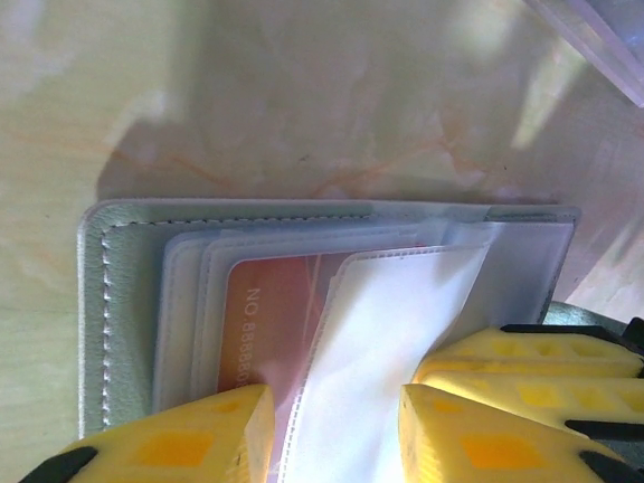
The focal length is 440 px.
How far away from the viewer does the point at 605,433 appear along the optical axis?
3.66 inches

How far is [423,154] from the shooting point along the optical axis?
0.348 ft

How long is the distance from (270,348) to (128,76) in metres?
0.054

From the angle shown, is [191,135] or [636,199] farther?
[636,199]

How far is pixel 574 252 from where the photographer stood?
17.9 cm

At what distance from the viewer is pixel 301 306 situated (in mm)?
89

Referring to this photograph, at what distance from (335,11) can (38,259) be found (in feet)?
0.212

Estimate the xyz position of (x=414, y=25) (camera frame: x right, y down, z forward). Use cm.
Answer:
(1.9, -4.5, 9.0)

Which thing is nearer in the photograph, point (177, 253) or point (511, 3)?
point (177, 253)

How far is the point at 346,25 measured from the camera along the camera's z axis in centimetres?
8.1

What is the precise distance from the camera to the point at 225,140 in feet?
0.249

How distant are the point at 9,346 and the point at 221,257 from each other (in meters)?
0.035

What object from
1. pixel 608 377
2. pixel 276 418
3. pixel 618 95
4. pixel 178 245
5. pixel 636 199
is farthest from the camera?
pixel 636 199

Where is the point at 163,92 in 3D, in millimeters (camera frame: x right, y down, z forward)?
(-24, -23, 68)

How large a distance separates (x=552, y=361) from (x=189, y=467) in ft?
0.337

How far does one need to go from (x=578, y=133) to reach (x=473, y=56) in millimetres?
66

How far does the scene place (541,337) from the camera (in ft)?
0.447

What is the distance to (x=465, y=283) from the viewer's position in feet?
0.402

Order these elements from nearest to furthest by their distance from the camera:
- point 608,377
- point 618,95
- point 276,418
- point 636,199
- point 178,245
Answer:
1. point 178,245
2. point 276,418
3. point 608,377
4. point 618,95
5. point 636,199

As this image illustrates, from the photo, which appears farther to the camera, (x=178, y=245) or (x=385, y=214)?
(x=385, y=214)

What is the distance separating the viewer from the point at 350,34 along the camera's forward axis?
8.2 cm

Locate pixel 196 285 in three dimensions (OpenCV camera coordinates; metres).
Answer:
(-0.021, 0.007, 0.073)

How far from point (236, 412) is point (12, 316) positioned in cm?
3.8
